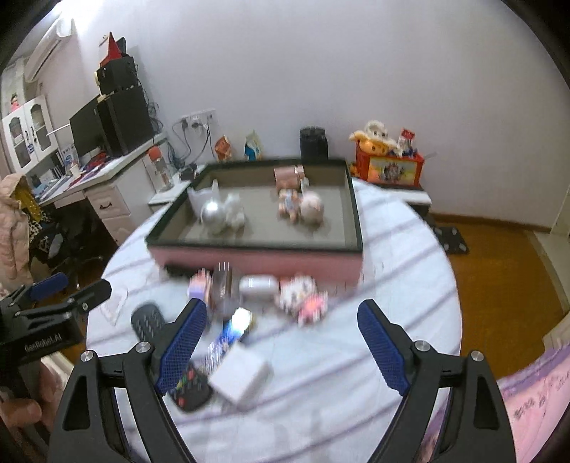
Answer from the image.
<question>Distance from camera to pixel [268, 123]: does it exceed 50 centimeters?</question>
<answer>Yep</answer>
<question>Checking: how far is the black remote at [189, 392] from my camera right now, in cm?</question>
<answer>The black remote at [189, 392] sits about 16.1 centimeters away.</answer>
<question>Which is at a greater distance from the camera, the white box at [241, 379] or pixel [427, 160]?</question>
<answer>Pixel [427, 160], it's more distant.</answer>
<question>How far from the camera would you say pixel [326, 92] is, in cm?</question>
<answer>About 89.5 centimeters from the camera.</answer>
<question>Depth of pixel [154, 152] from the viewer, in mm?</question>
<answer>Depth: 922 millimeters.</answer>
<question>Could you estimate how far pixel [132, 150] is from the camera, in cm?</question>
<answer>I'd say 90.2 centimeters.</answer>
